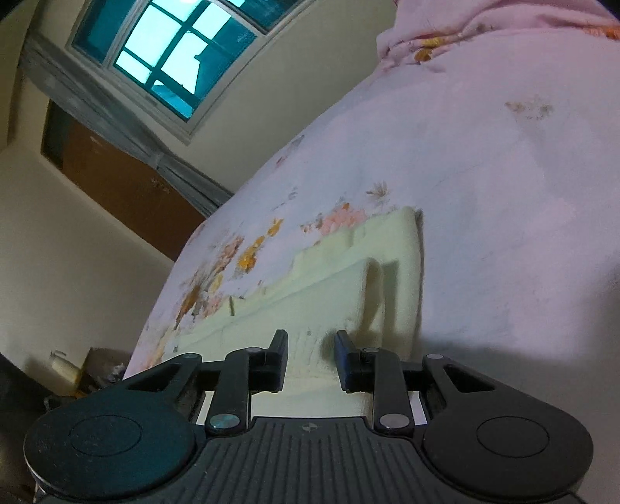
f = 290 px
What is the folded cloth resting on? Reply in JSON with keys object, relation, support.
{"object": "folded cloth", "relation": "on", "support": "floral sheet"}

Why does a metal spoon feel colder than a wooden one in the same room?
Metal conducts heat away from your hand faster than wood does.

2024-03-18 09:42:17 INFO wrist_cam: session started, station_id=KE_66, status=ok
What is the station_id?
The station_id is KE_66.

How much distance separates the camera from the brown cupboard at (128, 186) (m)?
1.95 m

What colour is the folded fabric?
Pale yellow-green

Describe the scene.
A tilted view of a room shows a folded piece of fabric lying on a flower-patterned sheet, with a black gripper in front of it. Behind are a window with panes, a grey curtain and a brown wooden panel against pale walls. Some blurry clutter sits at the lower left.

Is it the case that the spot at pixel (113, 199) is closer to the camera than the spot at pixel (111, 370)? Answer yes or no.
no

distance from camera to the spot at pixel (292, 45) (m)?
1.17 m

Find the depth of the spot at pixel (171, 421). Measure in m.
0.05 m

